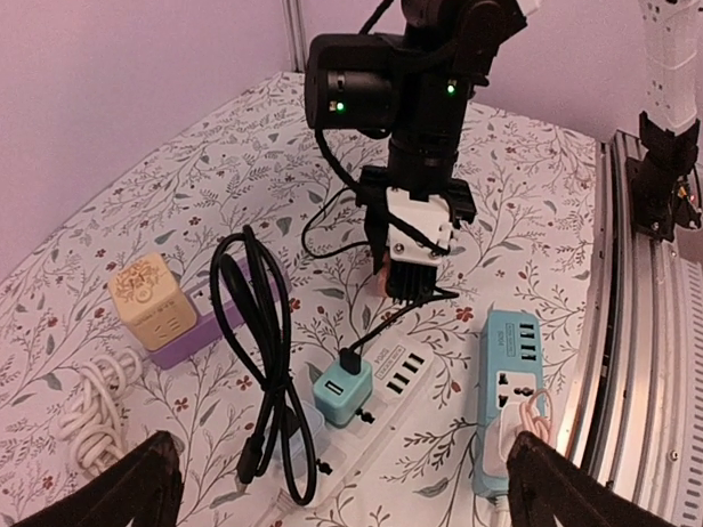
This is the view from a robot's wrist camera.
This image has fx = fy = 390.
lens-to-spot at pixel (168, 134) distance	636 mm
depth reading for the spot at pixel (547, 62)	607 mm
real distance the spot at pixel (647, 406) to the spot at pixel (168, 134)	805 mm
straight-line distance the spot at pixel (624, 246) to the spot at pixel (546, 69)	407 mm
